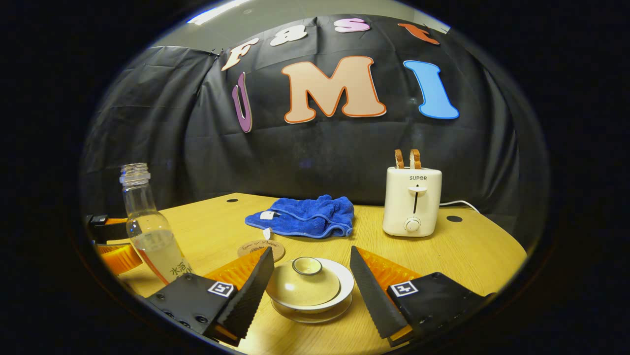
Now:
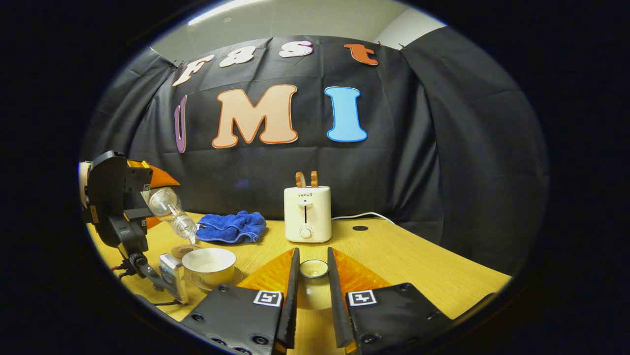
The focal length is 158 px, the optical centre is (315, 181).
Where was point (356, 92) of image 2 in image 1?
[436, 68]
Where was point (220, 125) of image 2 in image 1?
[292, 99]
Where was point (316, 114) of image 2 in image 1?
[402, 86]
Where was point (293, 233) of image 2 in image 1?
[394, 225]
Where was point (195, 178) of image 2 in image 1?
[264, 158]
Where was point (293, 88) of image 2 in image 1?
[369, 59]
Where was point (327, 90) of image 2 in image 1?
[406, 64]
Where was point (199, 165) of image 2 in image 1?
[269, 144]
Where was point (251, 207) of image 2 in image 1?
[333, 191]
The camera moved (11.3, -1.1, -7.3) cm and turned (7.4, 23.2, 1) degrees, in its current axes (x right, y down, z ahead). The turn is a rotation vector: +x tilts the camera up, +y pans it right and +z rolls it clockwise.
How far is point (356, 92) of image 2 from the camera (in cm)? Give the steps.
Same point in image 1: (436, 68)
Lens distortion: too large to triangulate
Depth ~ 64.5 cm
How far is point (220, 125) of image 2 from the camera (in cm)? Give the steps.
Same point in image 1: (292, 99)
Lens distortion: too large to triangulate
Depth ~ 60.6 cm
